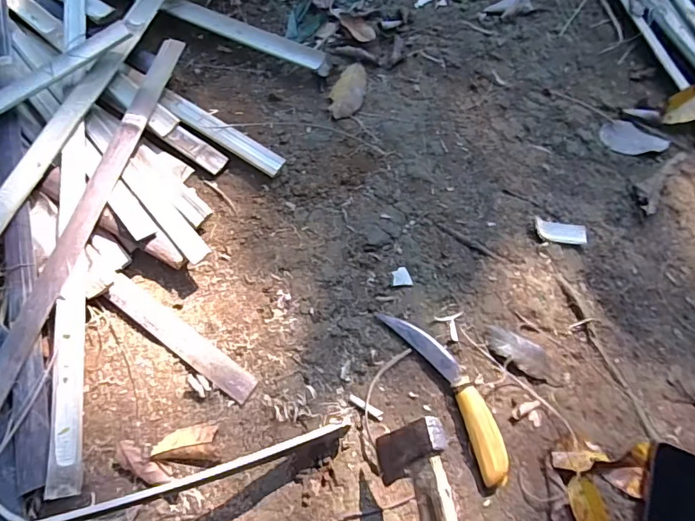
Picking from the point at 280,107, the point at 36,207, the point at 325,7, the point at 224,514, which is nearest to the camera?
the point at 224,514

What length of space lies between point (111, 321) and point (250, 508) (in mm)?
267

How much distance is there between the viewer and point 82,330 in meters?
0.526

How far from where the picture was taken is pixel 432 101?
0.791 metres

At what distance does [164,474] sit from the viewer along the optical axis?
0.505 meters

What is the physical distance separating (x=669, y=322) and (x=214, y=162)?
65.5cm

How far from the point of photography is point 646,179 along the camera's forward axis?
0.767 m

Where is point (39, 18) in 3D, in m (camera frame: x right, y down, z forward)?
(-0.502, -0.393, 0.689)

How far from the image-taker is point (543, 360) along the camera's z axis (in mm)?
625

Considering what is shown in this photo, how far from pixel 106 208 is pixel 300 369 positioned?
320 millimetres

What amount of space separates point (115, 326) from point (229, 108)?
1.197 feet

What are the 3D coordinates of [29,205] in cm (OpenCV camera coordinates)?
(-41.0, -7.1, 56.7)

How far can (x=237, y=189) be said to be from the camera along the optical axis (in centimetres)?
66.3

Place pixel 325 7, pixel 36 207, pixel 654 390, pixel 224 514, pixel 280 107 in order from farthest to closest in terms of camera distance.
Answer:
1. pixel 325 7
2. pixel 280 107
3. pixel 654 390
4. pixel 36 207
5. pixel 224 514

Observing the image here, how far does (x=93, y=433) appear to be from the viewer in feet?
1.703

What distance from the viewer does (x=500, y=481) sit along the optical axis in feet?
1.836

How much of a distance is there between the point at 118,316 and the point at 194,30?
1.677 ft

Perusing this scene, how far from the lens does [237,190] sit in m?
0.663

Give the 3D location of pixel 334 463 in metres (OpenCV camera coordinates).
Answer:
(-0.017, 0.220, 0.546)

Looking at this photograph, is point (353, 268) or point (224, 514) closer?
point (224, 514)

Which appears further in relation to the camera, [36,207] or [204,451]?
[36,207]

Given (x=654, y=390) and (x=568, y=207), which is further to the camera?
(x=568, y=207)

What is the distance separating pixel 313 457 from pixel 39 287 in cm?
37.3
